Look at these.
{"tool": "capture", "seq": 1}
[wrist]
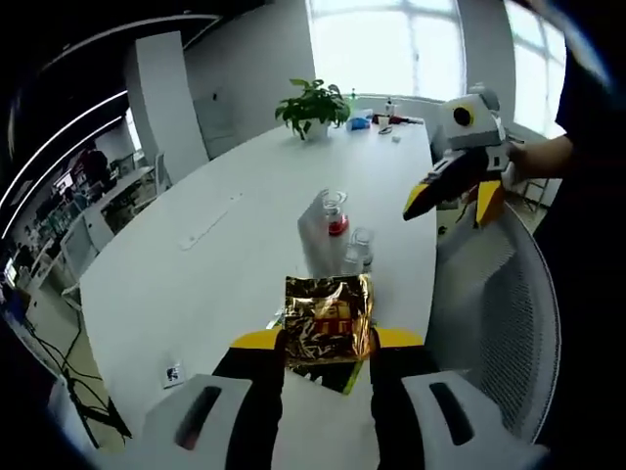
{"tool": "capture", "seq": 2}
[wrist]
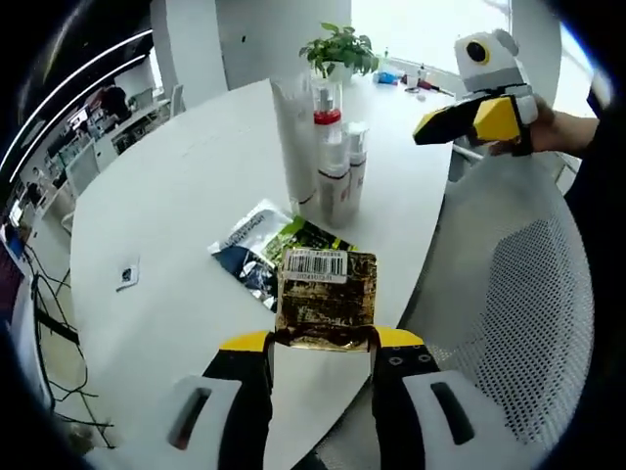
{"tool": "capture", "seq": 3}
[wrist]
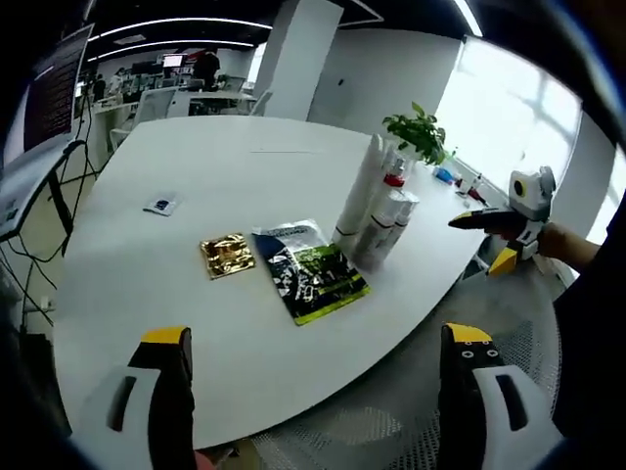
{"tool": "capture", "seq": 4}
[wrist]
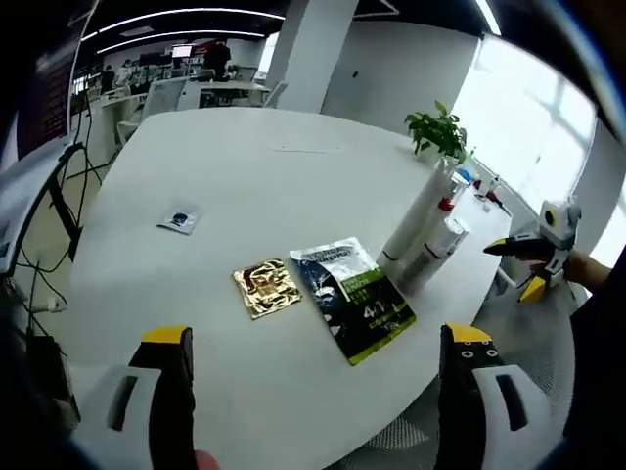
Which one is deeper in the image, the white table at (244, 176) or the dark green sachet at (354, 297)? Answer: The white table
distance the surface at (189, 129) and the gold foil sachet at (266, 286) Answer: 61.6 cm
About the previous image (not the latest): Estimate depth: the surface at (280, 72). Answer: 216.6 cm
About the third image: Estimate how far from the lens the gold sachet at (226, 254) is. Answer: 25.3 cm
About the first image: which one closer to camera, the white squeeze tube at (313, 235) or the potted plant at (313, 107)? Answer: The white squeeze tube
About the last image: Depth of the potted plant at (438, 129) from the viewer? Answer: 81.2 cm
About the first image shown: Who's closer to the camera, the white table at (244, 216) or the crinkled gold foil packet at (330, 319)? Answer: The crinkled gold foil packet
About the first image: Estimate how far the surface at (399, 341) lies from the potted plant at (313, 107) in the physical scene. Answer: 104.1 cm
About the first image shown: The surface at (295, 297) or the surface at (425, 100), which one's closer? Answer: The surface at (295, 297)
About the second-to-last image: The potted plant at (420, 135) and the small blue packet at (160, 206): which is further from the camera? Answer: The potted plant
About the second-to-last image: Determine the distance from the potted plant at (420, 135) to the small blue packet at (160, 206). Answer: 111.3 cm
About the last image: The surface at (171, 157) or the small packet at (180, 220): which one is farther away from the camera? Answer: The surface at (171, 157)
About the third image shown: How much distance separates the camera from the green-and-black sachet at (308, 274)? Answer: 26.6 cm
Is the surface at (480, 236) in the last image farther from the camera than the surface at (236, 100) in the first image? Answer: Nope
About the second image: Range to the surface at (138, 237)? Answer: 27.6 cm
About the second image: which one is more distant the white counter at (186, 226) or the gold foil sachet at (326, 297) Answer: The white counter
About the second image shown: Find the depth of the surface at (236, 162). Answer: 38.7 cm
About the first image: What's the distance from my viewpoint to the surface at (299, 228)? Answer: 20.0 cm
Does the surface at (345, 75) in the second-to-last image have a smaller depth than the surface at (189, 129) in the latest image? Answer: Nope
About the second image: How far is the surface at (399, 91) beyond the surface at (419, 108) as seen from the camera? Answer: 17.2 cm
